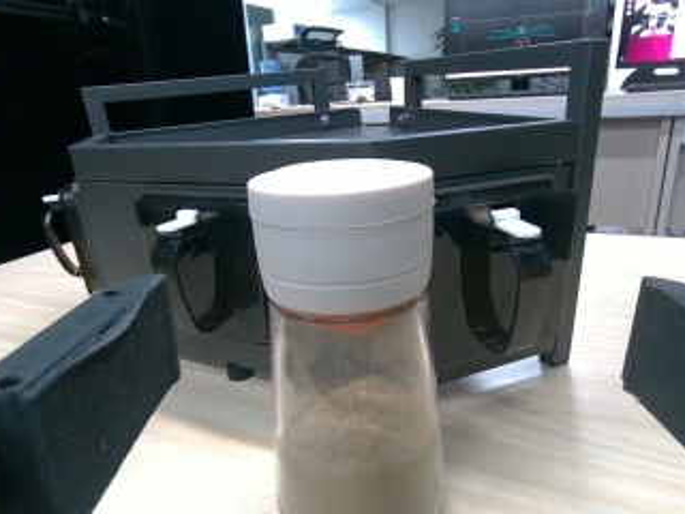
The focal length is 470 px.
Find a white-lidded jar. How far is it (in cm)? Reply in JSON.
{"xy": [339, 210], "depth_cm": 11.5}
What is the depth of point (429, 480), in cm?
15.4
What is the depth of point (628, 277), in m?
0.406
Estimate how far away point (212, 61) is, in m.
1.533
